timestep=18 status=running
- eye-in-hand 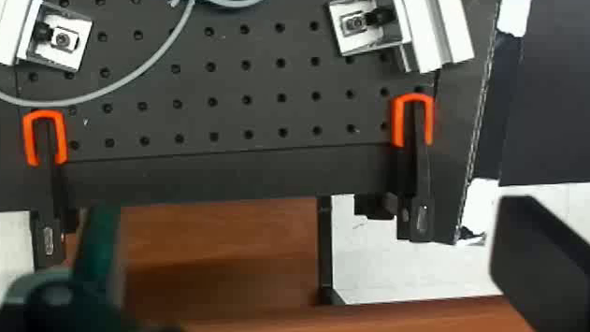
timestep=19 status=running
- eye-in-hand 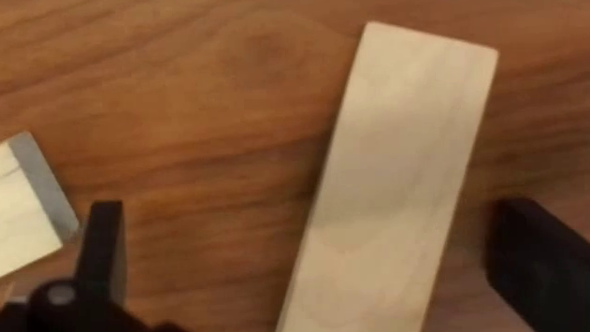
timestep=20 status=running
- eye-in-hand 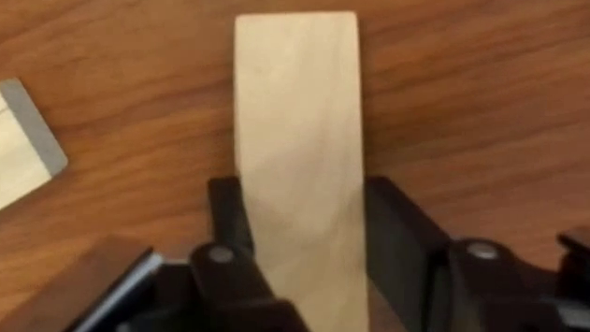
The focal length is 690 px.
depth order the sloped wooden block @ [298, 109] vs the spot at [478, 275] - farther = sloped wooden block @ [298, 109]
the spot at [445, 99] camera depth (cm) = 18.0
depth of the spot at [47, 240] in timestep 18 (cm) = 49.3
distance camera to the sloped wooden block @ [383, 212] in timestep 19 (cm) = 16.7
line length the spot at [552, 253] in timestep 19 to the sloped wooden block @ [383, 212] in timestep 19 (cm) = 3.7
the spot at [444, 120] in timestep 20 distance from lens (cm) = 18.1
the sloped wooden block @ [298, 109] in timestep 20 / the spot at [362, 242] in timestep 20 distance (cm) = 3.6
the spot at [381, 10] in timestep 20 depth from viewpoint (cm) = 17.6
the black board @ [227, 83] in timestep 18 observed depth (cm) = 50.3
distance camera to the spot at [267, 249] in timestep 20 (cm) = 16.8
